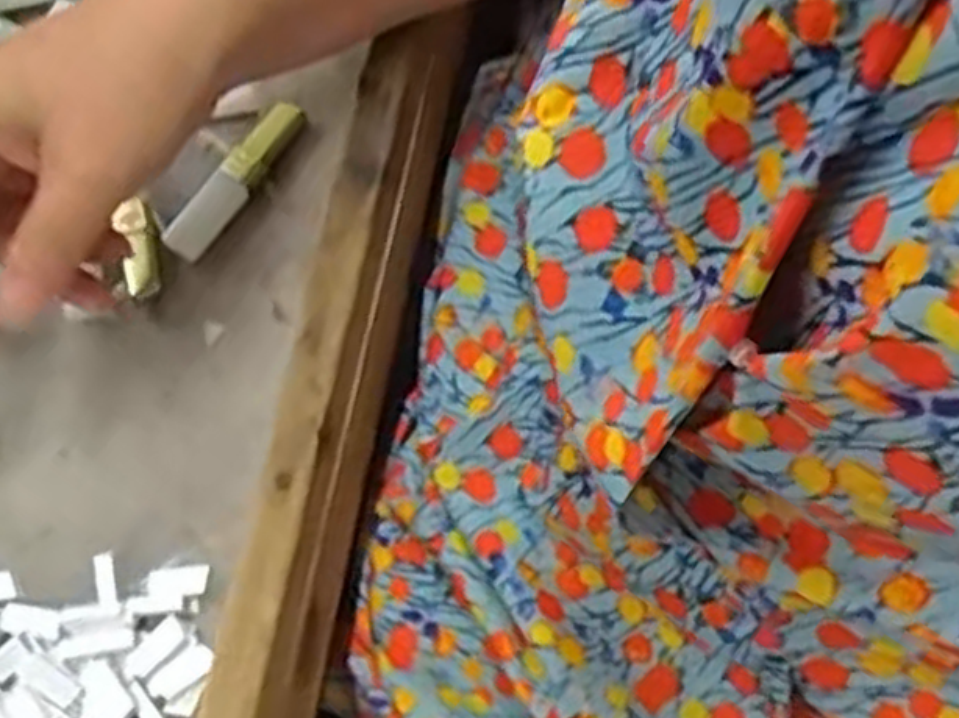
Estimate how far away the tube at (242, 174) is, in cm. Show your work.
Endpoints: (298, 106), (173, 255)
Real span ≈ 7.7 cm
Span in the image = √((298 - 173)² + (255 - 106)²) = 194 px
Focal length ≈ 1060 px
Depth = focal length · real span / span in the image = 1060 · 7.7 / 194 = 42.1 cm
